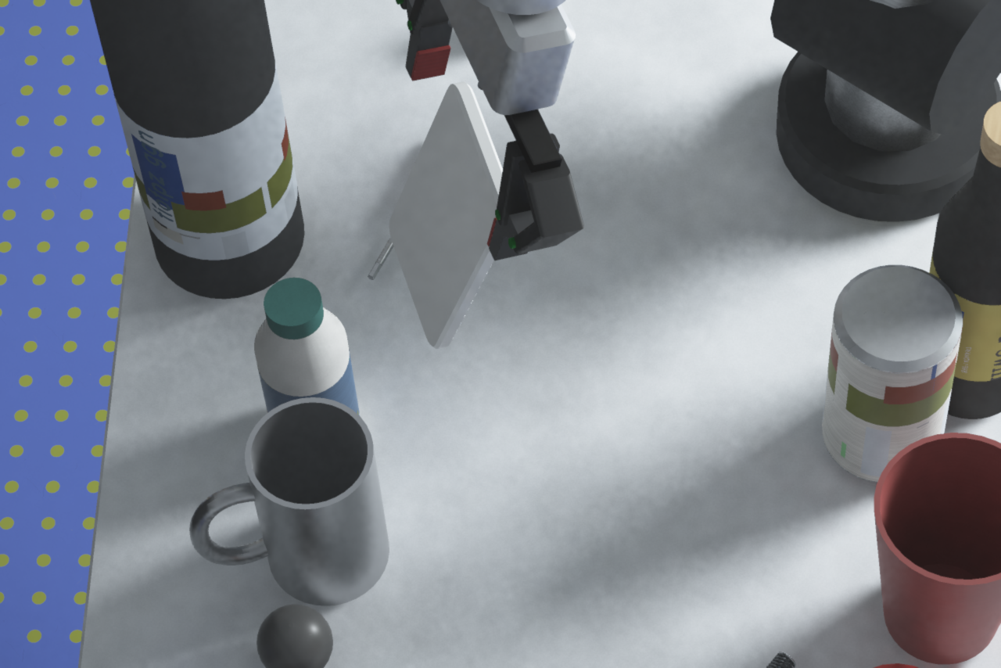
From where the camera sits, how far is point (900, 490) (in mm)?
1447

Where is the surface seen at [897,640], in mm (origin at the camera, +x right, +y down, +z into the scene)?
(208, 160, 1493)

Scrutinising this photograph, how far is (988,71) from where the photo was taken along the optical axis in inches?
62.28

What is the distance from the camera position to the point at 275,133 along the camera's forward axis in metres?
1.54

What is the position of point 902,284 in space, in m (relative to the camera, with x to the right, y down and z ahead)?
(0.207, -0.026, 1.473)

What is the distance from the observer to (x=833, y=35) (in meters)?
1.55

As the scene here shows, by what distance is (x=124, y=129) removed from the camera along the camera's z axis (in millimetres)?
1535

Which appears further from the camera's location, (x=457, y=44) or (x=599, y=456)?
(x=457, y=44)

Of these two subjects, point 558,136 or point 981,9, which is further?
point 558,136

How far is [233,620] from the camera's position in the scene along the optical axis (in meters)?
1.52

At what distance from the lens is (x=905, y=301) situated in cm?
146.7

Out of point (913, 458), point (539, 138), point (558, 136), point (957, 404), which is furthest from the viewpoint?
point (558, 136)

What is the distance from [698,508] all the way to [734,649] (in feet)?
0.28

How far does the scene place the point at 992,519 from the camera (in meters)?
1.47

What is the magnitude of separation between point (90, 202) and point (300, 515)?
1.16 meters

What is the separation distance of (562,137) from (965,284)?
31.2cm

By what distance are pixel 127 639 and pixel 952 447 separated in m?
0.45
